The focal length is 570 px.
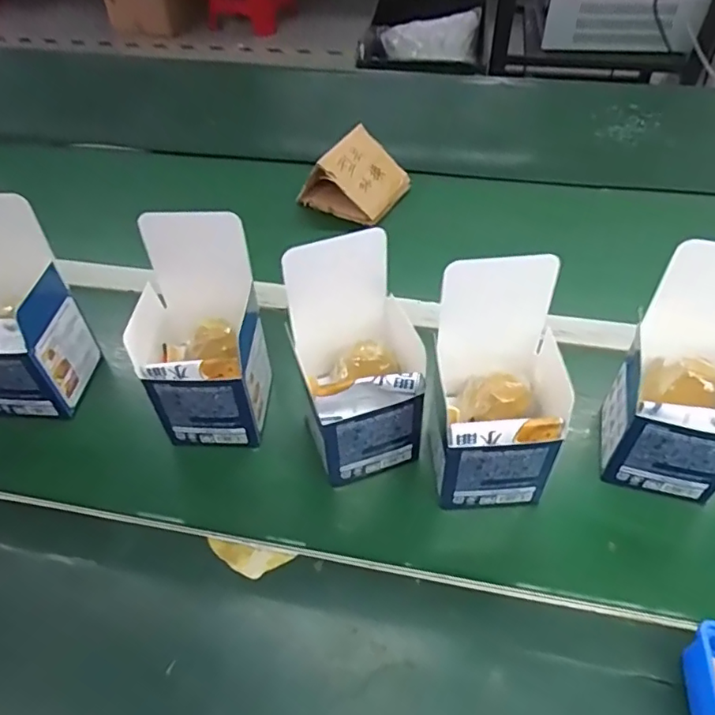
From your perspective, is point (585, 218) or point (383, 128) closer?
point (585, 218)

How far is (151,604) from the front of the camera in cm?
41.9

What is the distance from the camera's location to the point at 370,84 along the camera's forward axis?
40.12 inches

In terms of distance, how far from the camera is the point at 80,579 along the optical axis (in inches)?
16.86

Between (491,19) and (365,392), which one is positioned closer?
(365,392)

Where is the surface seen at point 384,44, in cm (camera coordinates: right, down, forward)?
(11.8, -135.9, 246.3)

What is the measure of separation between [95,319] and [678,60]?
205.2cm

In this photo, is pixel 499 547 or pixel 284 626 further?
pixel 499 547

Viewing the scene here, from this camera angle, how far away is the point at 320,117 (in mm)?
1324

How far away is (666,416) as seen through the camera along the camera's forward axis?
0.401 metres

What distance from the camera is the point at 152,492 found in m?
0.535

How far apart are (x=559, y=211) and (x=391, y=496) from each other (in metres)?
0.484

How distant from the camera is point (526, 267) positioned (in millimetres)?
380

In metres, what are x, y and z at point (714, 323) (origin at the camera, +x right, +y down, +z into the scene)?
(0.265, -0.025, 0.422)

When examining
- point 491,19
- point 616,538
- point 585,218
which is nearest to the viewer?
point 616,538

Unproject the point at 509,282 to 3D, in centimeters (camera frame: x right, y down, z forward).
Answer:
(10.2, -5.1, 38.3)

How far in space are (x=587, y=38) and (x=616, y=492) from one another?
6.238 feet

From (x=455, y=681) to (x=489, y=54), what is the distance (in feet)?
7.911

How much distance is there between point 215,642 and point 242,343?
21.4 cm

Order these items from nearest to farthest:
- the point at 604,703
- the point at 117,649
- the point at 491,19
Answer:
the point at 604,703 → the point at 117,649 → the point at 491,19

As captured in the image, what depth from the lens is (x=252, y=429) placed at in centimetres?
48.9

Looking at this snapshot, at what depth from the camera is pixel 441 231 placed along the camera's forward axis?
31.39 inches

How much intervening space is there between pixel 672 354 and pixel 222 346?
0.357 meters
